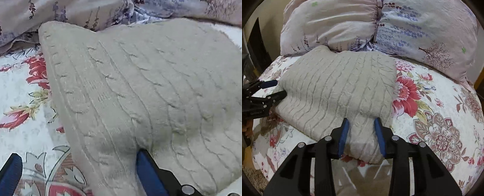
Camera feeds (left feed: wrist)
In this photo, of the spot at pixel [148, 174] and the spot at pixel [48, 190], the one closer to the camera is the spot at pixel [148, 174].
From where the picture was taken, the spot at pixel [211, 190] is about 3.9 in away.
Between the spot at pixel [7, 54] and the spot at pixel [197, 169], the one lying at greater depth is the spot at pixel [7, 54].
The spot at pixel [109, 22] is at a depth of 10.9 in.
The distance between the lens and the spot at pixel [145, 186] is 3.5 in.
The spot at pixel [197, 169] and the spot at pixel [7, 54] are 10.7 in apart.
